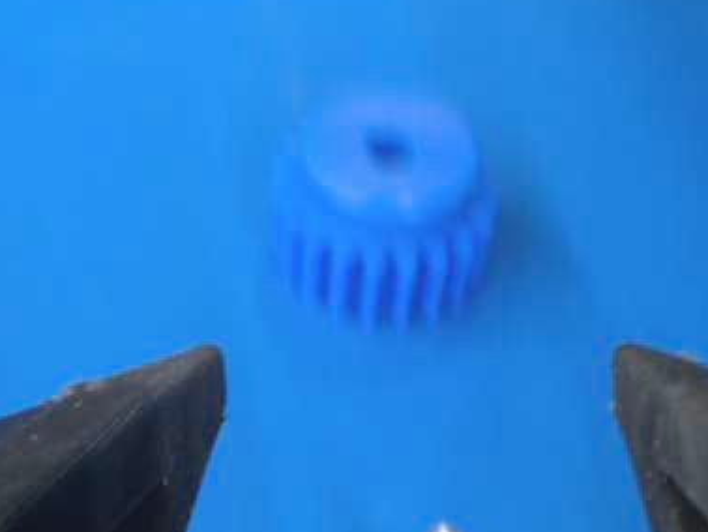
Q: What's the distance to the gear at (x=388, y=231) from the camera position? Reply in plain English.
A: Roughly 324 millimeters from the viewpoint.
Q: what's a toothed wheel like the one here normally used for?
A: passing on rotation in a machine
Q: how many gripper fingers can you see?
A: there are two gripper fingers.
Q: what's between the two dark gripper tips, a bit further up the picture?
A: a blue ridged round part
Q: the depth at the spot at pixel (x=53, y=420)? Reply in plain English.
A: Estimated at 116 millimeters.
